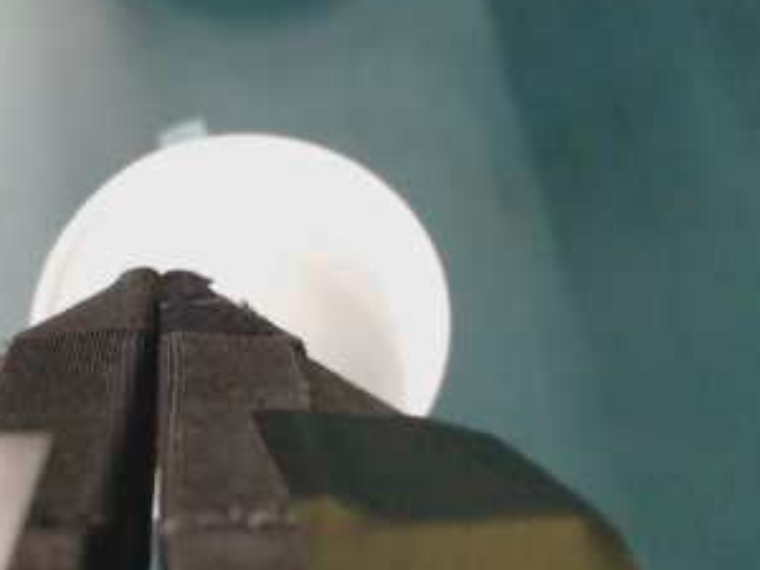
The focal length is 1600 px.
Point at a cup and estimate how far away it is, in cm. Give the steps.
Pixel: (287, 236)
Opposite edges: (77, 212), (450, 299)
Apparent span = √((450 − 77)² + (299 − 212)²) = 383 px
True span ≈ 7.4 cm
Distance from the camera = focal length × true span / apparent span = 1600 × 7.4 / 383 = 30.9 cm
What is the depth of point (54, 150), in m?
0.40
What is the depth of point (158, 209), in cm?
32.2
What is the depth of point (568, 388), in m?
0.35
